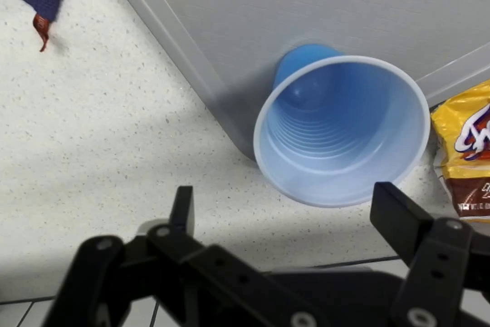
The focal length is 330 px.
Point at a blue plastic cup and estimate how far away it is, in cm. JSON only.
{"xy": [341, 130], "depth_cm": 25.6}
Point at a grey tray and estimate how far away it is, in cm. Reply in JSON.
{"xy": [224, 37], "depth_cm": 27.3}
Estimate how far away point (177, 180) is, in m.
0.354
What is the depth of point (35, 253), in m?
0.432
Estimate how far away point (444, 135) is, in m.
0.277
